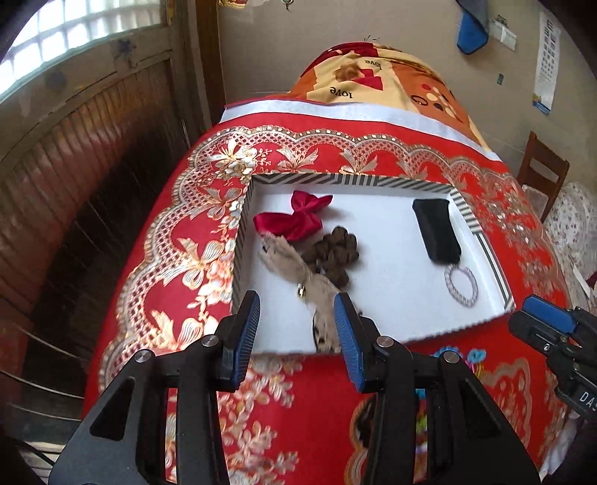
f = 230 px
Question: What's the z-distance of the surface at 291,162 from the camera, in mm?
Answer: It's roughly 372 millimetres from the lens.

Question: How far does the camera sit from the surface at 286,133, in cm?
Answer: About 39 centimetres from the camera.

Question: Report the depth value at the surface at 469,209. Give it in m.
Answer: Somewhere near 0.28 metres.

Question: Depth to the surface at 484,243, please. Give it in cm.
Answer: Looks like 25 centimetres.

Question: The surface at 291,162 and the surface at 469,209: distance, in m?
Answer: They're about 0.30 metres apart.

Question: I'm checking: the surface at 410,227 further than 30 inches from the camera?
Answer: No

